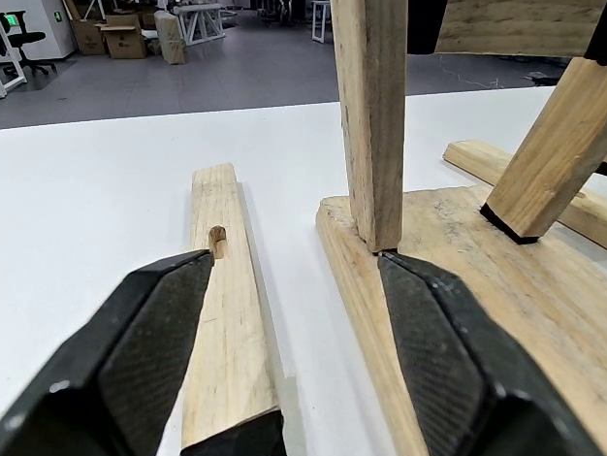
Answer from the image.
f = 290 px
Input: Which is closer to the camera if you compare the surface at (527,310) and the surface at (522,220)?
Output: surface at (527,310)
Input: Which is closer to the camera if you compare the surface at (47,200) and the surface at (214,425)?
Output: surface at (214,425)
Input: Which is closer to the camera if you compare the surface at (256,197) and the surface at (129,233)?
Output: surface at (129,233)
Input: Estimate the distance between the camera and the surface at (258,277). (in meters) Number only.
Output: 0.188
Input: Tell me how far it is between the surface at (258,277) and the surface at (527,310). (in meters) Number only.
Output: 0.147
Input: How distant is the surface at (256,197) from the surface at (129,233), in meters? Number only.
Output: 0.102
